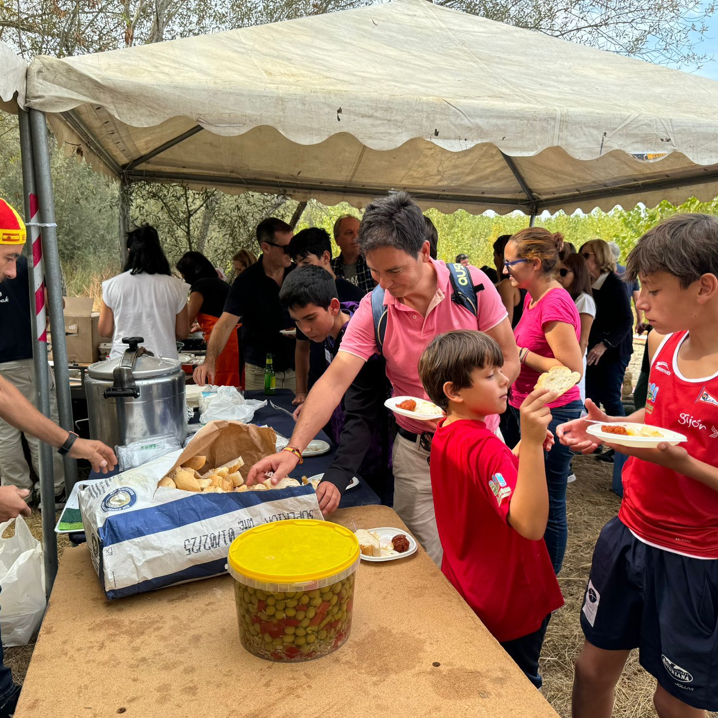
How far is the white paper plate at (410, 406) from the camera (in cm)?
182.0
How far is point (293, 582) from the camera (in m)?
1.202
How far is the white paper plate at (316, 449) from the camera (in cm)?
272.3
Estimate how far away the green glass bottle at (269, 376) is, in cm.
412.1
